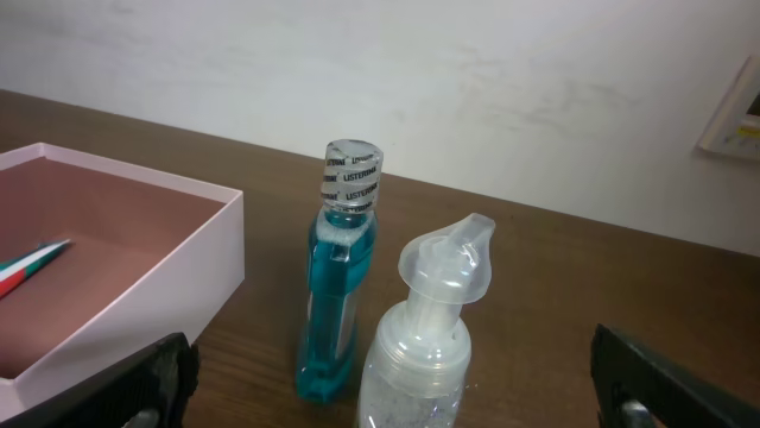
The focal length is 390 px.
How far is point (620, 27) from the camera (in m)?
0.477
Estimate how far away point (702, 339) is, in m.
0.393
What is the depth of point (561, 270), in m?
0.461
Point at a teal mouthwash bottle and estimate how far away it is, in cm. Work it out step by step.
Position in the image: (339, 285)
Edge pixels: (308, 266), (365, 275)
Span in pixels = √((365 - 308)² + (275 - 266)²) = 58 px
Actual span ≈ 3.2 cm
Depth = focal length · actual span / span in pixels = 390 · 3.2 / 58 = 21.5 cm
